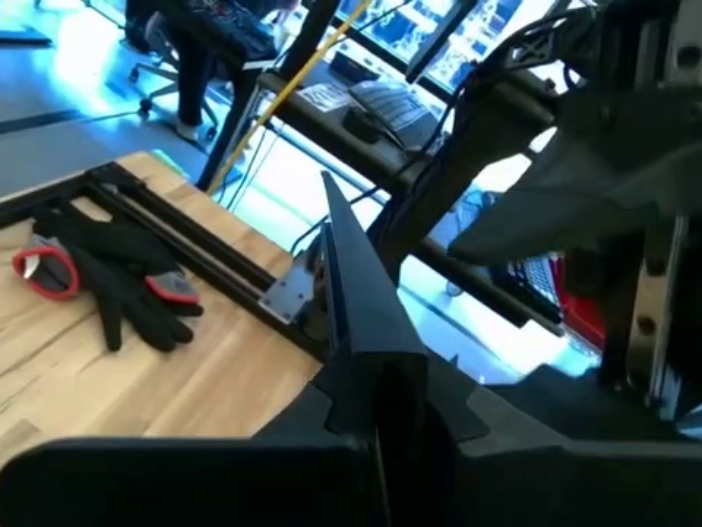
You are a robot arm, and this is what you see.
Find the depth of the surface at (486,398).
7.2 cm.

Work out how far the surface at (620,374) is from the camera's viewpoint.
17.8 cm.

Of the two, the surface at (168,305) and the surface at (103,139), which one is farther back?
The surface at (103,139).

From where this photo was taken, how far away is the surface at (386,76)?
130.6 cm.

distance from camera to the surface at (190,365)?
52.0 cm.

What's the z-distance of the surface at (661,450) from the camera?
3.7 cm.

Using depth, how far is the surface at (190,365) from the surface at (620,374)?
44.7 cm.

